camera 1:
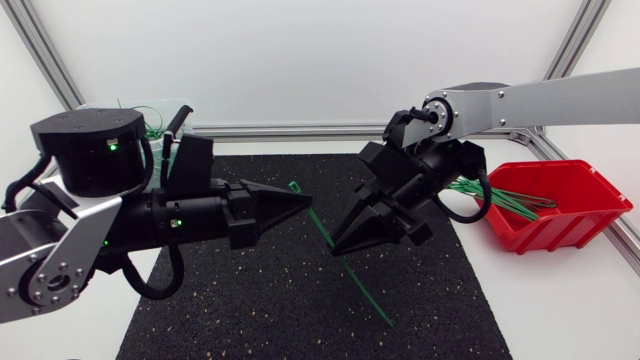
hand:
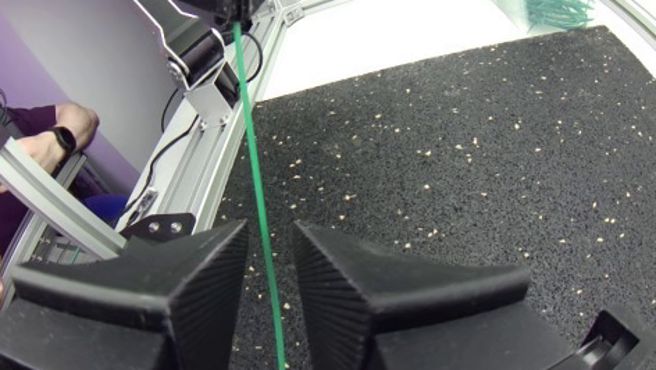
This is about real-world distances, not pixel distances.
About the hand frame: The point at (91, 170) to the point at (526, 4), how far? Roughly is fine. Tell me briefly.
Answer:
Estimated: 1654 mm.
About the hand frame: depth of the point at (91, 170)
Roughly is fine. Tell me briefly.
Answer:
The depth is 1190 mm.
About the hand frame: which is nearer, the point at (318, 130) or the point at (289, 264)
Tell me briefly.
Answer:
Pretty sure it's the point at (289, 264).
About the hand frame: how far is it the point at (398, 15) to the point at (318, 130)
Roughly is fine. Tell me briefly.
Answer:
~315 mm
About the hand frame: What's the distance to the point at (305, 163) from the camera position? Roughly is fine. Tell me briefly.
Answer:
356 mm.
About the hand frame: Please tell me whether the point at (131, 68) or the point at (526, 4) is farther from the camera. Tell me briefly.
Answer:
It's the point at (131, 68).
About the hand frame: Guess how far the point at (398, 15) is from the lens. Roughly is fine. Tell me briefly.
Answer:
That's 519 mm.
